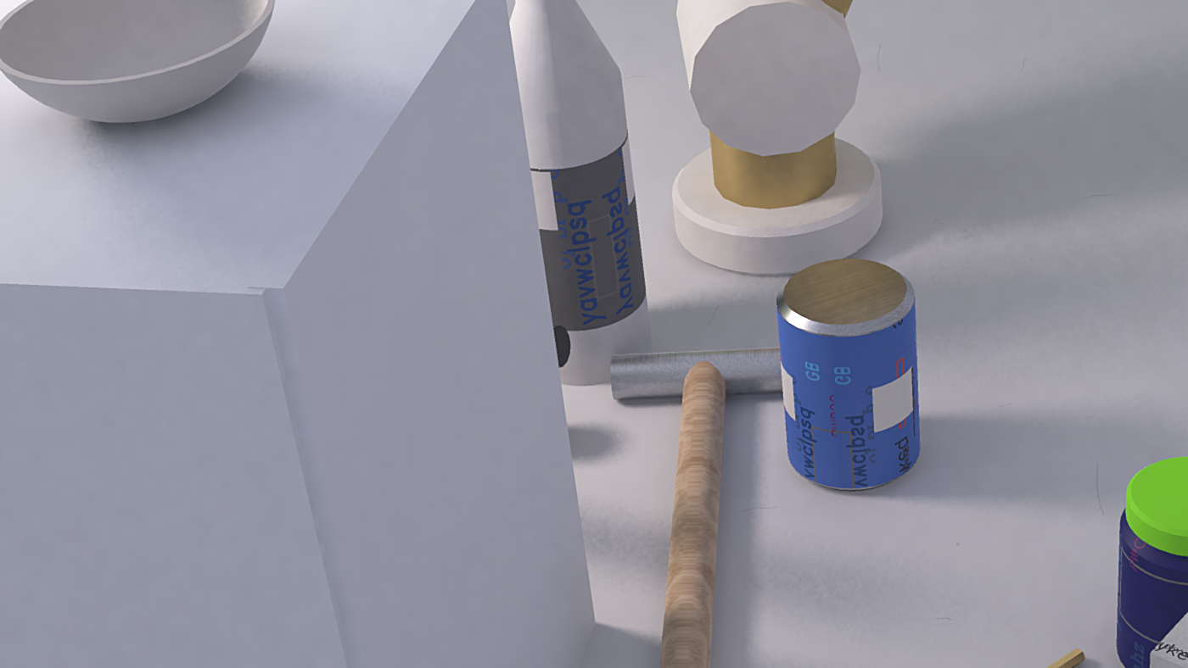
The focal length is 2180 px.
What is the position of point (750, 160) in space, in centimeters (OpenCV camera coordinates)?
(9.9, -11.0, 138.4)

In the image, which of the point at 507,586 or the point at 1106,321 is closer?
the point at 507,586

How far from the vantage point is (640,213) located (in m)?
1.48

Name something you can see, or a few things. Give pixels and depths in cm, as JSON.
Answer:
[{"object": "bowl", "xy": [129, 51], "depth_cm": 88.5}]

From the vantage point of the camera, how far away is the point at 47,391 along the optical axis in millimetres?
771

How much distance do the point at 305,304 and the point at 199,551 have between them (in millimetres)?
114

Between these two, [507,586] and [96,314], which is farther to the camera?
[507,586]

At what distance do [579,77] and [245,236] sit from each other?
484 mm

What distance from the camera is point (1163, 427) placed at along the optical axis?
1218 millimetres

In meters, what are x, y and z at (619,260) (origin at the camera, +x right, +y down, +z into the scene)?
(0.015, -0.043, 1.279)

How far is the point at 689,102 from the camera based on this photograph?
1611mm

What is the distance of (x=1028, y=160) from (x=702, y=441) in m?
0.40

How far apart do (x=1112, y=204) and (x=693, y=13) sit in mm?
307

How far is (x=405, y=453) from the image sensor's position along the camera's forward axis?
84.4 cm

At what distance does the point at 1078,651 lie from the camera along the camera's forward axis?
1065mm

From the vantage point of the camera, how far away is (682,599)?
1101 mm

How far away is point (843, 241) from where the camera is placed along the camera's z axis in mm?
1392

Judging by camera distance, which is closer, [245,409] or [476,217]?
[245,409]
